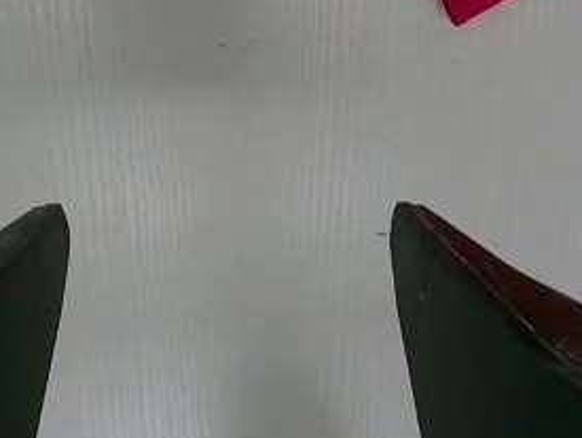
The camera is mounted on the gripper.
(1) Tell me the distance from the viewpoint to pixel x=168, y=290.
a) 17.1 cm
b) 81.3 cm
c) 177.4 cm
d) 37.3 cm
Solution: d)
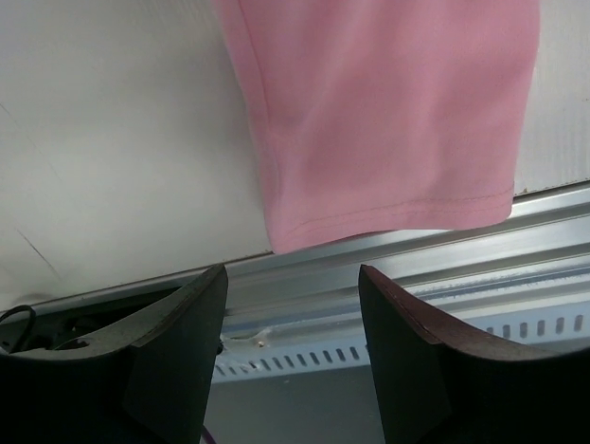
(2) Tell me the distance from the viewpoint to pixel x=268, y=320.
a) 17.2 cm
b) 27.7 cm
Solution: b)
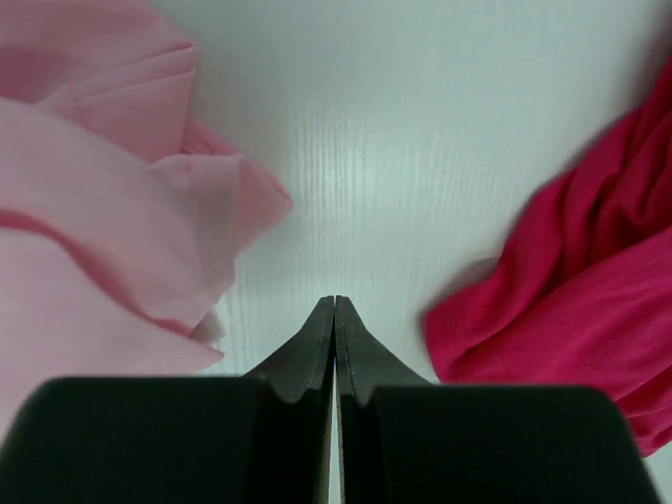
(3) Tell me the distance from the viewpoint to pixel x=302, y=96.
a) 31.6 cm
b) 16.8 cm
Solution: b)
